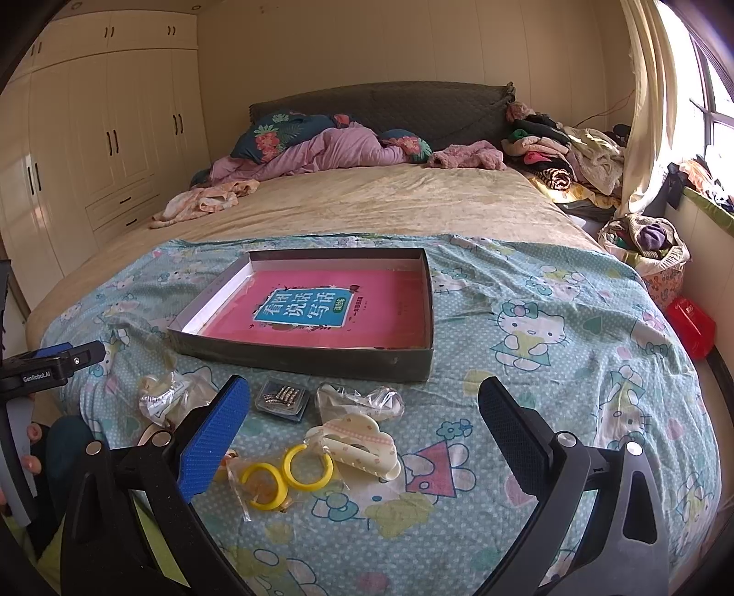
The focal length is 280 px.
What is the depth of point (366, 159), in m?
1.423
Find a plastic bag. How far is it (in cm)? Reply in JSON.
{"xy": [383, 404], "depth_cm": 22.1}
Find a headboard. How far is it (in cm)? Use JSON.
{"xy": [444, 113], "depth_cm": 163.2}
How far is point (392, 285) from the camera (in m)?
0.397
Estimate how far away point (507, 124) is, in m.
1.528
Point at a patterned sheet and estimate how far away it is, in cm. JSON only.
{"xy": [567, 325], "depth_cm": 28.7}
